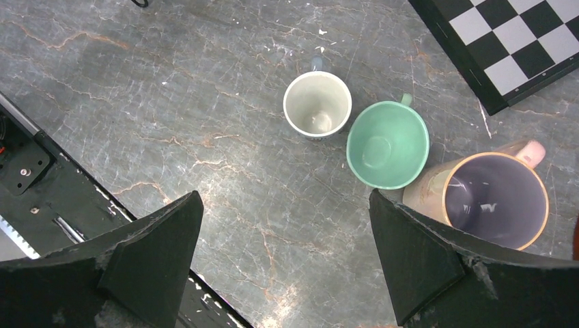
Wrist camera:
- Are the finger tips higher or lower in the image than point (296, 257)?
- higher
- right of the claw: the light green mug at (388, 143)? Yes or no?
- yes
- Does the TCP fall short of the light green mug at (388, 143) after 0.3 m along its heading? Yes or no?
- no
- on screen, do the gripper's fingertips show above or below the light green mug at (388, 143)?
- below
